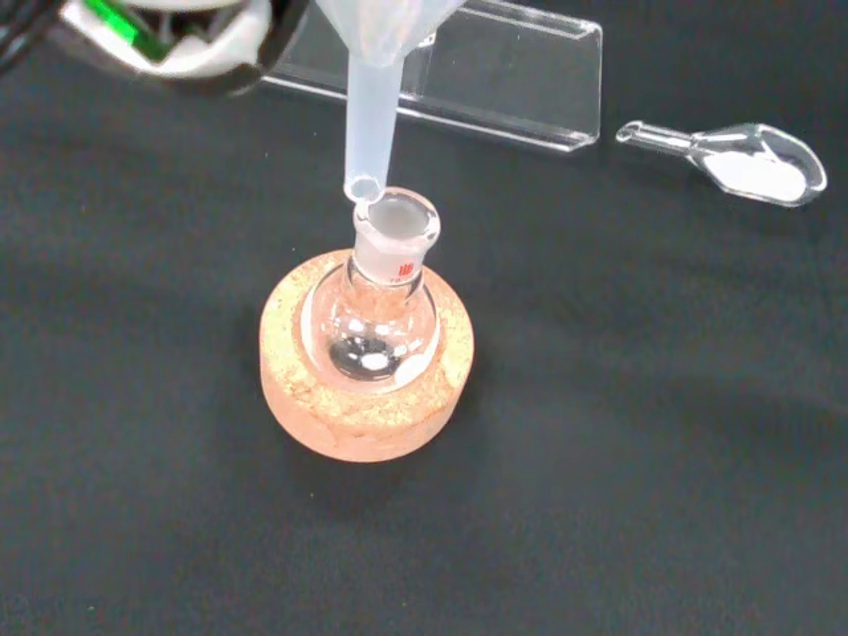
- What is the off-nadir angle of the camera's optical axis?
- Approximately 35°.
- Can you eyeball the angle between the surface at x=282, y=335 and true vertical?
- Approximately 79°.
